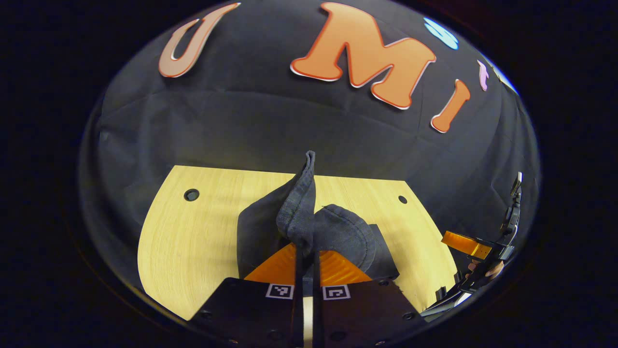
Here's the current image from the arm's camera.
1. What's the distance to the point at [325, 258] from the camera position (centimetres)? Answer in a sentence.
From the viewpoint of this photo, the point at [325, 258] is 10.9 cm away.
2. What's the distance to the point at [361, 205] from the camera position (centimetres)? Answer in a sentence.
From the viewpoint of this photo, the point at [361, 205] is 56.5 cm away.
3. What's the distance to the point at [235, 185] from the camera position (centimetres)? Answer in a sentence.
From the viewpoint of this photo, the point at [235, 185] is 50.2 cm away.
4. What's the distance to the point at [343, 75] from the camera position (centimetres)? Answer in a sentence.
From the viewpoint of this photo, the point at [343, 75] is 29.8 cm away.
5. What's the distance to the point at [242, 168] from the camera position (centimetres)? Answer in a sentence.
From the viewpoint of this photo, the point at [242, 168] is 54.7 cm away.
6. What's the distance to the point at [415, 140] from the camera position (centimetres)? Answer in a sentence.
From the viewpoint of this photo, the point at [415, 140] is 52.8 cm away.
